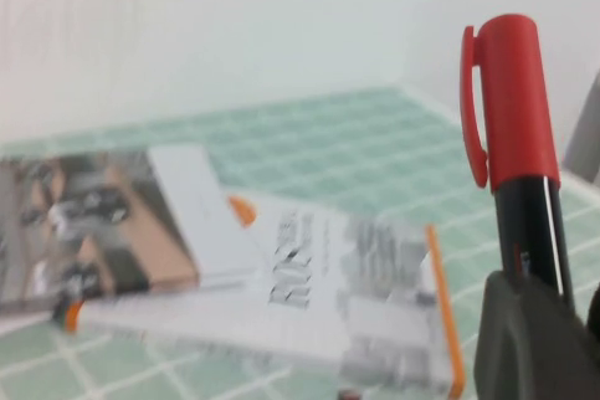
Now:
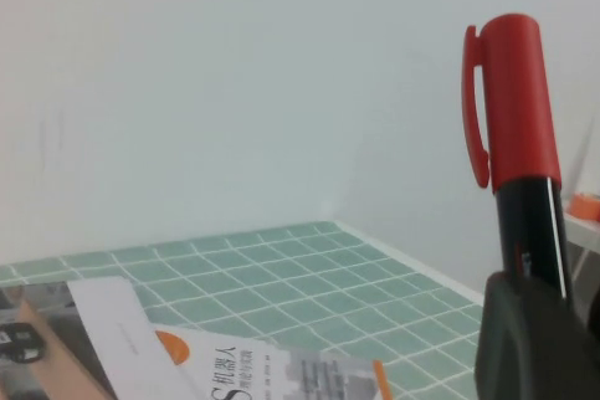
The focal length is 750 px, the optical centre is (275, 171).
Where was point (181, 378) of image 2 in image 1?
[248, 239]
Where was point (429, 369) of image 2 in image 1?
[478, 234]
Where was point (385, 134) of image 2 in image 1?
out of view
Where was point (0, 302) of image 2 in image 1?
[89, 167]
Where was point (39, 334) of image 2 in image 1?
[125, 197]
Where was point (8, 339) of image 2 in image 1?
[97, 201]
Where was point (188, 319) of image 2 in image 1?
[257, 184]
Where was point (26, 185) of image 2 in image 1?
[106, 57]
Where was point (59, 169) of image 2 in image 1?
[135, 42]
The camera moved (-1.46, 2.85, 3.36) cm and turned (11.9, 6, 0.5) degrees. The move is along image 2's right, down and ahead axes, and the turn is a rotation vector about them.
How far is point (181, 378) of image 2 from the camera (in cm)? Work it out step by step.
Same point in image 1: (248, 239)
Lens distortion: small
Without the rotation = (248, 239) rotated by (-11.9, -6, -0.5) degrees = (167, 404)
Disparity in y = 404 - 378 = 26 px
Pixels from centre = 404 - 171 = 233 px
Depth = (focal length * move down - pixels from centre * move ahead) / disparity = (750 * 2.85 - 233 * 3.36) / 26 = (2137.5 - 782.88) / 26 = 1354.62 / 26 = 52.1 cm
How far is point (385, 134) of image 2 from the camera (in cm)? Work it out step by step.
Same point in image 1: out of view, so can't triangulate
Estimated depth: about 94.3 cm
